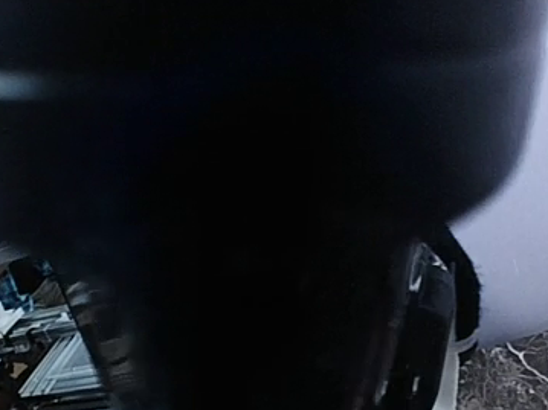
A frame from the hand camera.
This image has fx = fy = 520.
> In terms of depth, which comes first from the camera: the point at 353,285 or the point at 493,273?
The point at 353,285.
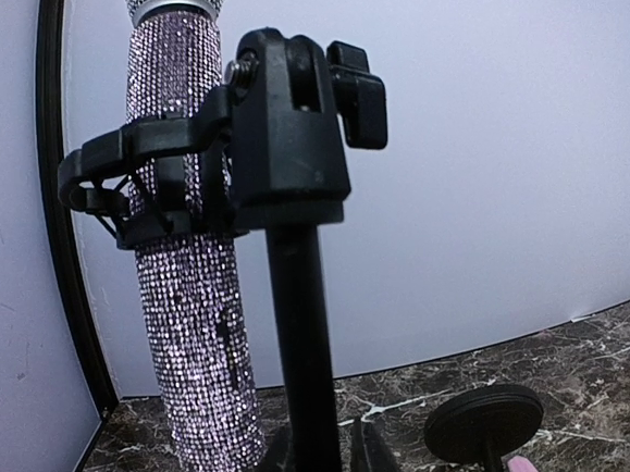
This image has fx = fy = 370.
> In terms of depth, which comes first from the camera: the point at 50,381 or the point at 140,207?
The point at 140,207.
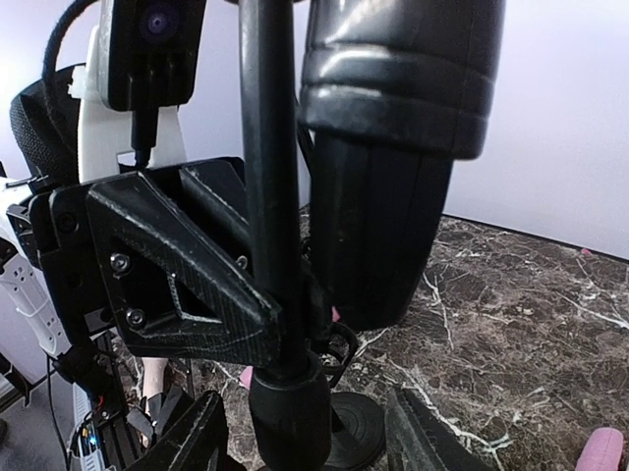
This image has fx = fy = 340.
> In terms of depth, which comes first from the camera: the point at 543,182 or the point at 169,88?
The point at 169,88.
